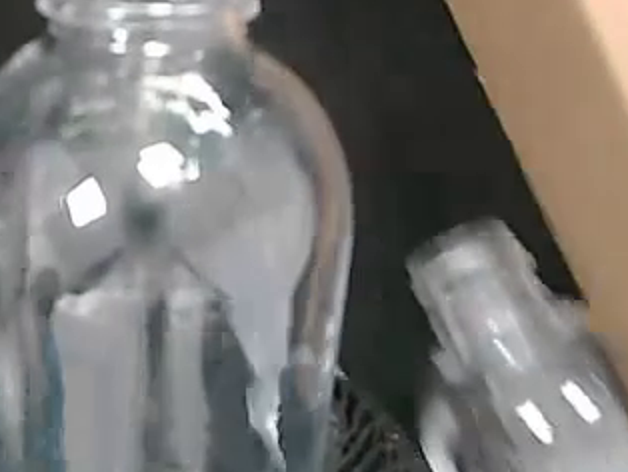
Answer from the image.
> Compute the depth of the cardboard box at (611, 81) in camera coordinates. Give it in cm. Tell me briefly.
It's roughly 12.7 centimetres from the lens.
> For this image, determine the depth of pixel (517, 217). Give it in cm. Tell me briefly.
It's roughly 18.1 centimetres from the lens.
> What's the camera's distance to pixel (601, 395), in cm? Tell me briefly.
I'd say 15.8 centimetres.
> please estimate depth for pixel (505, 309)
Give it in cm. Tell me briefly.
I'd say 15.5 centimetres.
